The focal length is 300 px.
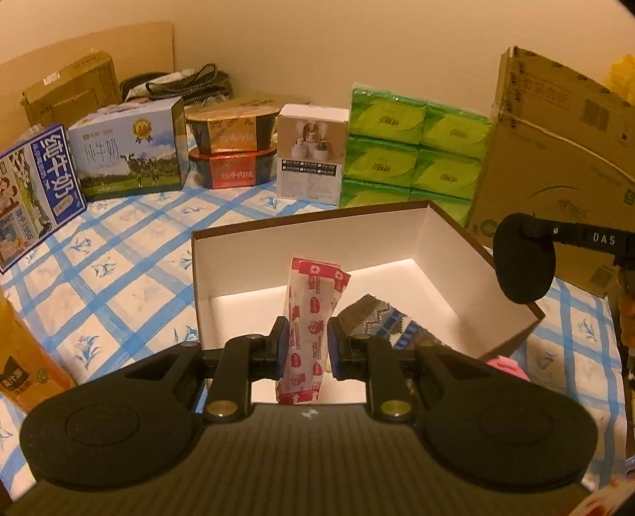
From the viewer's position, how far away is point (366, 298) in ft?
1.244

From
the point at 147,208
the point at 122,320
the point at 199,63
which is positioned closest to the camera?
the point at 122,320

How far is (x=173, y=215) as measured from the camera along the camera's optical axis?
1.804 feet

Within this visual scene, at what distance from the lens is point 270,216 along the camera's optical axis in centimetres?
55.5

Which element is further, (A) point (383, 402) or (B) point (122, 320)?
(B) point (122, 320)

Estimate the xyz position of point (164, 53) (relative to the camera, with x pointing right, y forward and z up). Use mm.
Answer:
(-791, 1203, 1073)

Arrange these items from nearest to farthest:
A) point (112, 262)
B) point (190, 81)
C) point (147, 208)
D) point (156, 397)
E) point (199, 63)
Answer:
point (156, 397), point (112, 262), point (147, 208), point (190, 81), point (199, 63)

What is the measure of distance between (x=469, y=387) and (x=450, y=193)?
0.521 metres

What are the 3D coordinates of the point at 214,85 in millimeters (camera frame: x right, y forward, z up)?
(-417, 1116, 731)

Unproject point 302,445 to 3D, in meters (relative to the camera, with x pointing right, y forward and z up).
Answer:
(-0.001, 0.049, -0.038)

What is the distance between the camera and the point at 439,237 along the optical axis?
408 millimetres

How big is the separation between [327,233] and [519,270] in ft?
0.785

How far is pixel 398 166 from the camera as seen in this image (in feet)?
1.645

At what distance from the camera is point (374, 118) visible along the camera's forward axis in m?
0.463

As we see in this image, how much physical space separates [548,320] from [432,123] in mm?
402

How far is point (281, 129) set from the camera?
52.8cm

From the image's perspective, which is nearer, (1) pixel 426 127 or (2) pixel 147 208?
(1) pixel 426 127

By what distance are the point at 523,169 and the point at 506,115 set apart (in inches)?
4.01

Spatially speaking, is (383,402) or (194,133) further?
(194,133)

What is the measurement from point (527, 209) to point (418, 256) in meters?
0.246

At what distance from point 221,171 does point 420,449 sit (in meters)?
0.645

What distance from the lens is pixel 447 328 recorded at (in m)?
0.377

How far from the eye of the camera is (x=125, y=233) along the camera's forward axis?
49.8cm
